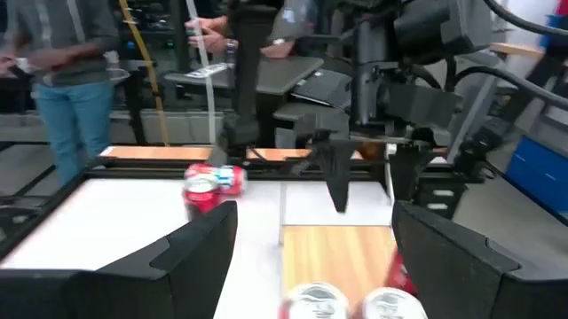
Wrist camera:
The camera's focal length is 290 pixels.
> I want the depth gap: how far behind the spot at pixel (x=277, y=283) is the spot at pixel (x=93, y=150), in centimetres? Leave out the unit.
115.6
> Please determine whether the spot at pixel (x=271, y=127) is closer to the camera than the spot at pixel (x=484, y=259).
no
> How far does the camera sit from the spot at pixel (x=343, y=93), in centimetres? Leave out the unit.
110.8
> Relative to the spot at pixel (x=210, y=188), how far back does the spot at pixel (x=7, y=116) sit, in centimetres? Leave out the unit.
253.4
> How far does the spot at pixel (x=277, y=283) sit from the spot at pixel (x=484, y=259), in centimetres? Leave out the unit.
43.7
